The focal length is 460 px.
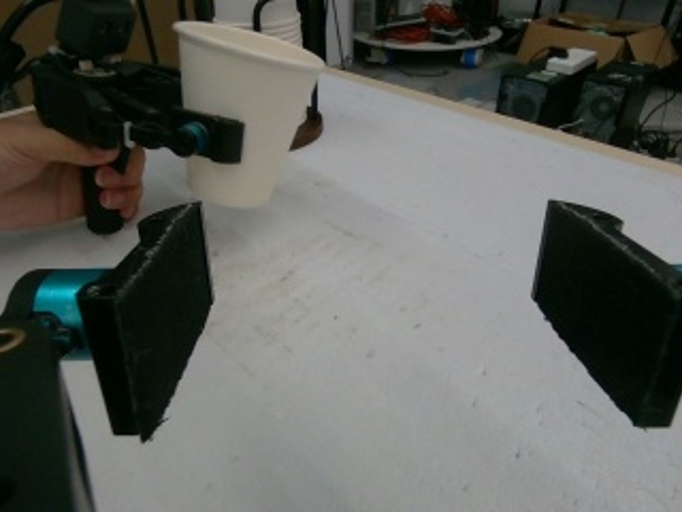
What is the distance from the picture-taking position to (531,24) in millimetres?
2329

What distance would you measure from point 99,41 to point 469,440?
11.25 inches

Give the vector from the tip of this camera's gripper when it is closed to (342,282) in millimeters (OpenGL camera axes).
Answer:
(-7, -10, -167)

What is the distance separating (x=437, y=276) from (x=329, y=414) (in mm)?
115

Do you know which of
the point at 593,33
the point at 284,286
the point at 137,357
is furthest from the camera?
the point at 593,33

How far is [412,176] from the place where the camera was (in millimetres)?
383

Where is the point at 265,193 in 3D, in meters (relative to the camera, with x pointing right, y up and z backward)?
(-0.047, 0.039, -0.286)

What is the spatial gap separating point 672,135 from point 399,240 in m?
2.093

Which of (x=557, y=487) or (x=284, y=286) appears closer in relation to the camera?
(x=557, y=487)

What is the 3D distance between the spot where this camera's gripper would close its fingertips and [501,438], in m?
0.127

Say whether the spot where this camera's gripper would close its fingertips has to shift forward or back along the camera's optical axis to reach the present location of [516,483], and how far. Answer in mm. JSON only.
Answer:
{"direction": "forward", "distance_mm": 71}

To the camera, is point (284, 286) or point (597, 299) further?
point (284, 286)

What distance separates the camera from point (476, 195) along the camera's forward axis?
35.8cm

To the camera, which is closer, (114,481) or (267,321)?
(114,481)

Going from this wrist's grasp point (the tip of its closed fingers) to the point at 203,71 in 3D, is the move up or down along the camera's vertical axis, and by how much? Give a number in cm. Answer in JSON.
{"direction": "up", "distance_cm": 10.1}

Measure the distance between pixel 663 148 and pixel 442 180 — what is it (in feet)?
5.939

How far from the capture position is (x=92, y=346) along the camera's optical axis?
71 millimetres

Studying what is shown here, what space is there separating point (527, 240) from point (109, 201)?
27.8 centimetres

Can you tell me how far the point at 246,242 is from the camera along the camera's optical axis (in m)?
0.315

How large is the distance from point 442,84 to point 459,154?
7.919 ft

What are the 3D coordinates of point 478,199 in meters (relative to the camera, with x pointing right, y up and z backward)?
(0.104, 0.043, -0.353)

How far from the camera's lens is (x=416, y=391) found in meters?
0.218

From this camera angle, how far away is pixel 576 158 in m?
0.402

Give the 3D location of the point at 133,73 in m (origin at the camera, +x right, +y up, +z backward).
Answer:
(-0.128, 0.112, -0.282)

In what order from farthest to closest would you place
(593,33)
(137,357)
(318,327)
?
1. (593,33)
2. (318,327)
3. (137,357)

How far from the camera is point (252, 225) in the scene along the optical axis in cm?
33.0

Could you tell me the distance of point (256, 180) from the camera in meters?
0.274
